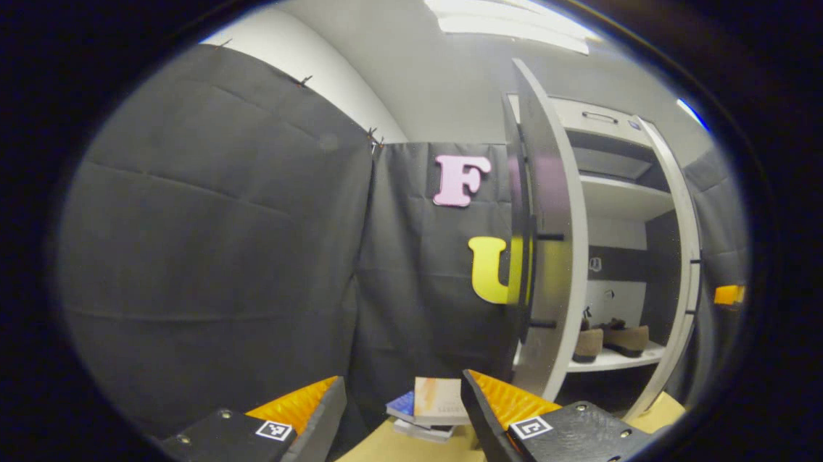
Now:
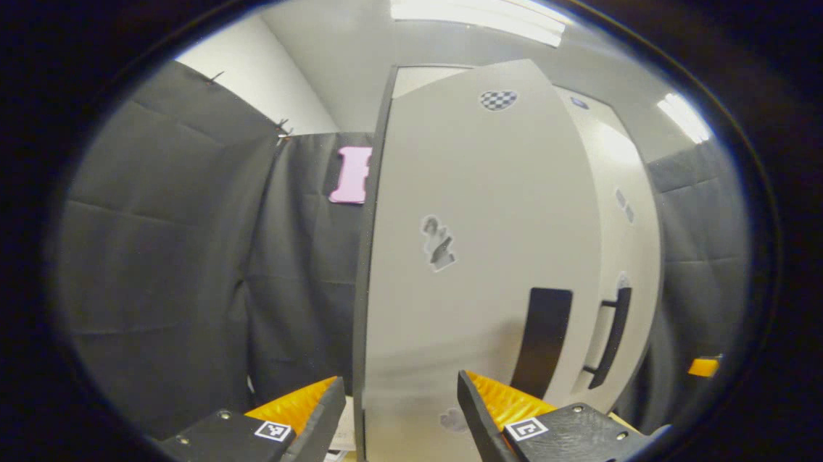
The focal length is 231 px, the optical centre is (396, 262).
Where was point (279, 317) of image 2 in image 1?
[388, 307]
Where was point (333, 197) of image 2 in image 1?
[436, 200]
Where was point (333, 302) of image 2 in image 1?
[441, 292]
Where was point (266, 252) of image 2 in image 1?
[376, 247]
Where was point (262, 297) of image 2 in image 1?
[372, 289]
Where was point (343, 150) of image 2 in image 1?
[439, 159]
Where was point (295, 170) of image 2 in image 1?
[396, 175]
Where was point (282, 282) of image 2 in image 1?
[392, 274]
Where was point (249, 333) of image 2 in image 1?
[353, 323]
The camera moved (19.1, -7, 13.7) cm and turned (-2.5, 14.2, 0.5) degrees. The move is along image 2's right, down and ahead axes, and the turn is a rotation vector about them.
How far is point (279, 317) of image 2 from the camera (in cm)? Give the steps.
In image 1: (388, 307)
Lens distortion: too large to triangulate
Depth ≈ 81.9 cm
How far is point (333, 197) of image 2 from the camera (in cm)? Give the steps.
In image 1: (436, 200)
Lens distortion: too large to triangulate
Depth ≈ 90.0 cm
